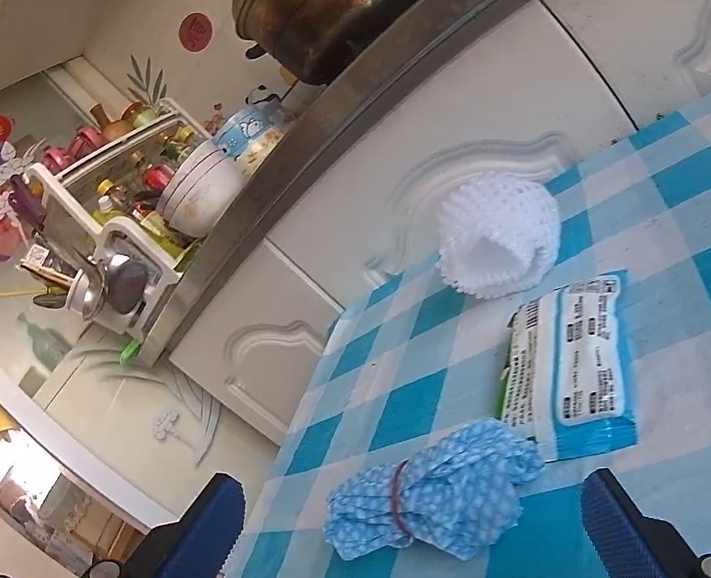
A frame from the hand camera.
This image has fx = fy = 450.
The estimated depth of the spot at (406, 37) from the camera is 34.2 centimetres.
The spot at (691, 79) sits 28.4 centimetres from the camera.
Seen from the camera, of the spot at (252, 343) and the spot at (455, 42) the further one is the spot at (252, 343).
